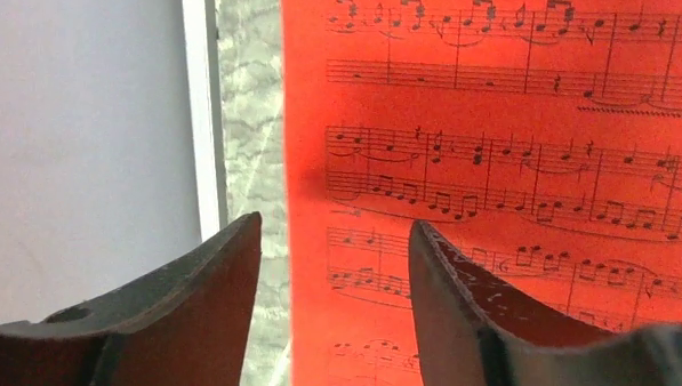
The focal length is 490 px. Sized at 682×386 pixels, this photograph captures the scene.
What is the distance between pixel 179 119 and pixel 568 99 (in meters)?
0.15

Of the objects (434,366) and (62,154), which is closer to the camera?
(434,366)

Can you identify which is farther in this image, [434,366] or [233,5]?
[233,5]

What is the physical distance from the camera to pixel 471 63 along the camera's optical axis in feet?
0.47

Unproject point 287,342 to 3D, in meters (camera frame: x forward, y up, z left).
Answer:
(0.212, -0.063, 0.022)

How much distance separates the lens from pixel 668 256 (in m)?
0.14

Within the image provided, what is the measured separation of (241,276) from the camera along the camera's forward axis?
4.76 inches

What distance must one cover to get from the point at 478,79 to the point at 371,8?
39mm

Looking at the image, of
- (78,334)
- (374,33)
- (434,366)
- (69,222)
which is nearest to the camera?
(78,334)

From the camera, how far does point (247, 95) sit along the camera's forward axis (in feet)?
0.58

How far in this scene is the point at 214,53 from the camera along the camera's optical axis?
0.590 feet

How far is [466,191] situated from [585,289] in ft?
0.16

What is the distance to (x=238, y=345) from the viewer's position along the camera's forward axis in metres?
0.12

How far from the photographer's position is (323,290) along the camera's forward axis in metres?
0.19

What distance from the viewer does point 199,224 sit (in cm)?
22.3

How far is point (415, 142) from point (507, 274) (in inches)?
2.11

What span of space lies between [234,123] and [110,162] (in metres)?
0.05

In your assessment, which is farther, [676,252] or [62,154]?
[62,154]

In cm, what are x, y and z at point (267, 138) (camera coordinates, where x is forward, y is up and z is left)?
(18.0, 2.0, 2.7)

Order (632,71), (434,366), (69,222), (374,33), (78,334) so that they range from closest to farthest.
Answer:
(78,334), (434,366), (632,71), (374,33), (69,222)

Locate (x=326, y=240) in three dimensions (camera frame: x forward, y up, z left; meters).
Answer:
(0.185, -0.017, 0.005)

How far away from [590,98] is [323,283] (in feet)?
0.37

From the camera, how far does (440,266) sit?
0.10 m
